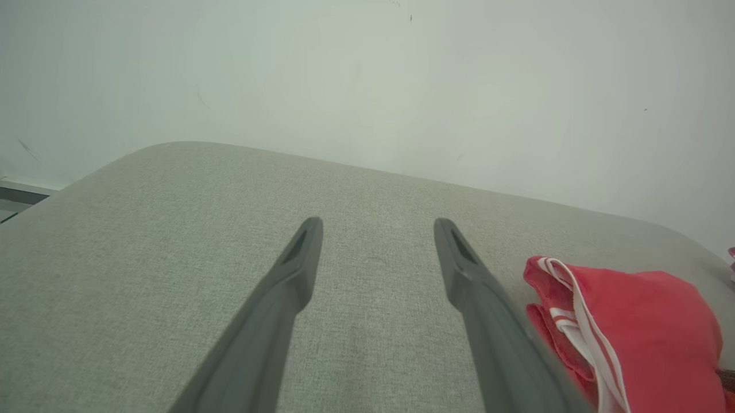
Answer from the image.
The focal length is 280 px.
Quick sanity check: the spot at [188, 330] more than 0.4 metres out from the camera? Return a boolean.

False

